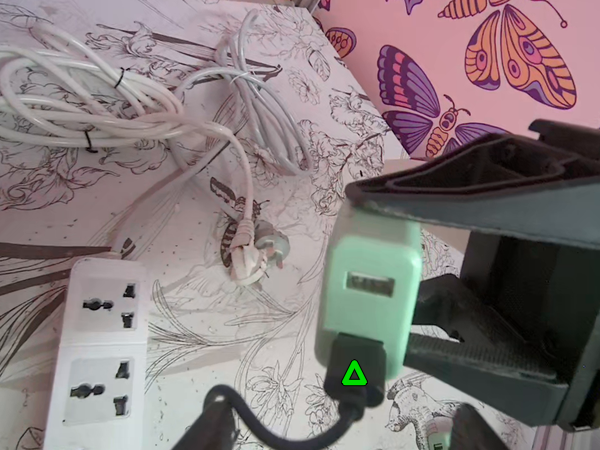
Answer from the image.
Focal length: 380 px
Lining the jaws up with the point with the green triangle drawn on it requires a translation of 0.00m right and 0.01m up.
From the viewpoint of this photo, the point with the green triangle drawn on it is 0.10m away.
